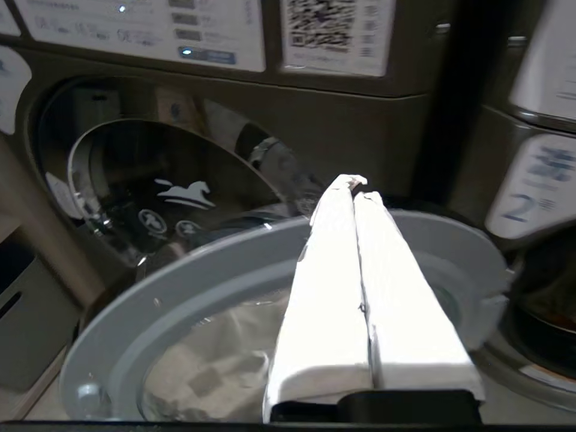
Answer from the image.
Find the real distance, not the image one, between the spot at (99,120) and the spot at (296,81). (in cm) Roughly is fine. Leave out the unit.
30
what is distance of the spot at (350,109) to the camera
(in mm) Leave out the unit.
411
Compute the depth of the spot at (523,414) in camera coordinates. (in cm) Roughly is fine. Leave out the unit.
75
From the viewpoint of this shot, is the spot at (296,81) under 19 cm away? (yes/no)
No.
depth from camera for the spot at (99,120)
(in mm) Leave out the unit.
548
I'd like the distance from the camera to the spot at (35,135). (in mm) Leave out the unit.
614
